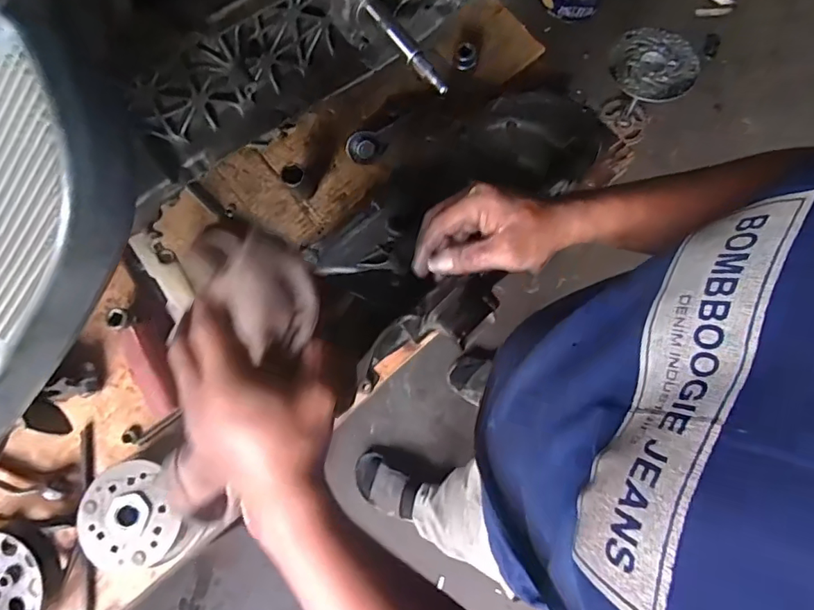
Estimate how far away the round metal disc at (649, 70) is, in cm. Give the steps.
Endpoints: (608, 65), (701, 65)
True size ≈ 22.4 cm
Apparent size = 701 - 608 = 93 px
Focal length ≈ 520 px
Distance = focal length × true size / apparent size = 520 × 22.4 / 93 = 125.2 cm
